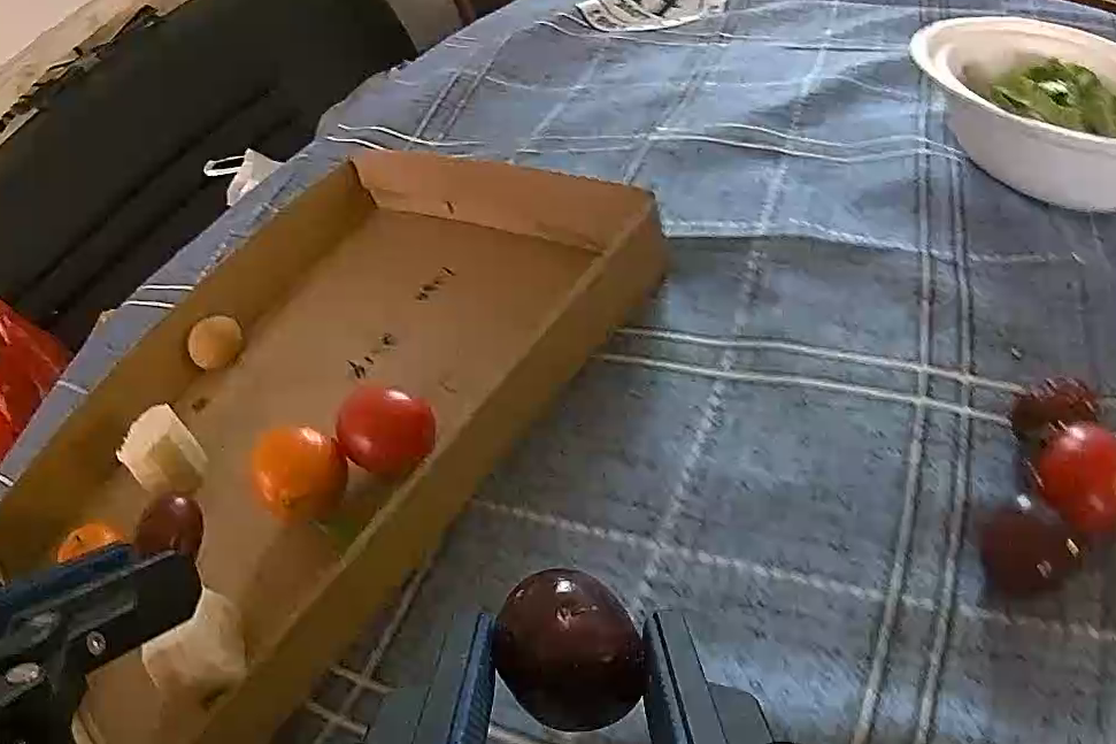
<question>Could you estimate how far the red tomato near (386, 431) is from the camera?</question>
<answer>0.230 meters</answer>
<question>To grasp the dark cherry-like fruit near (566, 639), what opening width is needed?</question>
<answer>0.024 meters</answer>
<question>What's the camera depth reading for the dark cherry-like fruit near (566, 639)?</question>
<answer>0.110 meters</answer>
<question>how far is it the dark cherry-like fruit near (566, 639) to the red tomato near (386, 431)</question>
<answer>0.138 meters</answer>
